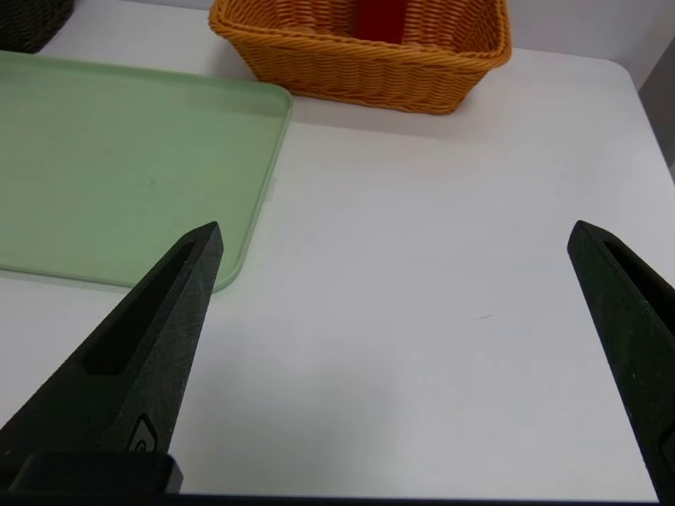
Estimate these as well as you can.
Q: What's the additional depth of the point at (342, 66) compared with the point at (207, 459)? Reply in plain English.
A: The point at (342, 66) is 162 millimetres farther back.
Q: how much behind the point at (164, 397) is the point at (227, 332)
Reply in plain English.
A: By about 256 millimetres.
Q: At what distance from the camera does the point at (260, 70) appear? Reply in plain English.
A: Maybe 484 millimetres.
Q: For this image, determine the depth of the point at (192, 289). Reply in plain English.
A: 101 millimetres or so.
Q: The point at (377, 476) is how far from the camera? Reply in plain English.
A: It's 284 millimetres away.
